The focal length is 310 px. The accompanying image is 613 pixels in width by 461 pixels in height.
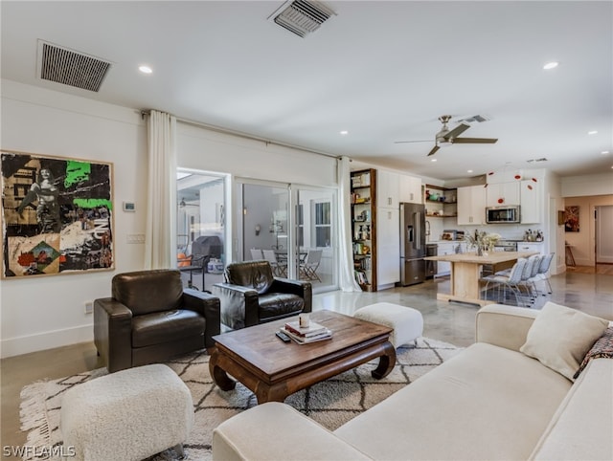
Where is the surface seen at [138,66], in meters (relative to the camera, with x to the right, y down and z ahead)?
(-1.58, -1.55, 2.96)

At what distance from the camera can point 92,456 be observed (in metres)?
1.43

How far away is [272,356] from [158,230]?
2.67m

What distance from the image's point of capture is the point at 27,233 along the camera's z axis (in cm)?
331

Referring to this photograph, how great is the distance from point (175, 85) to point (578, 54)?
3817 mm

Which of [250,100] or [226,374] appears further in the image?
[250,100]

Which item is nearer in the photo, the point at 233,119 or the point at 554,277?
the point at 233,119

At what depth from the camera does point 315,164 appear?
6.19 metres

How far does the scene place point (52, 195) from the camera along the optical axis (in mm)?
3439

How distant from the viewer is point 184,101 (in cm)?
374

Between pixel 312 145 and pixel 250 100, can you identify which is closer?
pixel 250 100

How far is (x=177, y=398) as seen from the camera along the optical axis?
1692mm

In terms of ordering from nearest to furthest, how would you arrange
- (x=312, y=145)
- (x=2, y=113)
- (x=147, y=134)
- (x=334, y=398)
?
(x=334, y=398), (x=2, y=113), (x=147, y=134), (x=312, y=145)

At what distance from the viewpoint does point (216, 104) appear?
12.6 ft

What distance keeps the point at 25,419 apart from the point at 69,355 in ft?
4.15

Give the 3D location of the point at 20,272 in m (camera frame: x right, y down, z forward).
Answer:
(-2.99, 0.44, 3.28)

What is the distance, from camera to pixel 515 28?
7.89 feet

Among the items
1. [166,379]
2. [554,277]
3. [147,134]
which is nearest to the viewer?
[166,379]

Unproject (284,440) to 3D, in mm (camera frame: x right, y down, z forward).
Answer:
(-73, 710, 1060)

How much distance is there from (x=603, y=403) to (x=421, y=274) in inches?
264

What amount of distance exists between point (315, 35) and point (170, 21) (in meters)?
1.10

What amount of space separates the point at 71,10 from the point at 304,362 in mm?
2915

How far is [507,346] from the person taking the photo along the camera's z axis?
6.91 feet
